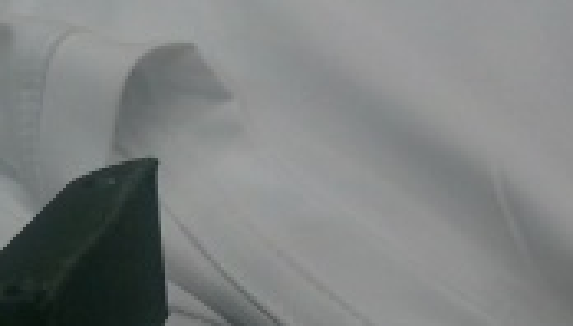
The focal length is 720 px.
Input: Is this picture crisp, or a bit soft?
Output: Soft and rather blurry
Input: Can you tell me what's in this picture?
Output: It's a close-up of pale, wrinkled fabric with folds and a stitched edge, with a dark, angular gripper tip poking in at the lower left.
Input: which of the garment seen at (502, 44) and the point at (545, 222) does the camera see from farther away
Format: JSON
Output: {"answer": "garment seen at (502, 44)"}
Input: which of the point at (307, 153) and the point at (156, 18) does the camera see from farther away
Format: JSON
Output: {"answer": "point at (156, 18)"}
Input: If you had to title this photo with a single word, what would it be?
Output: Folds
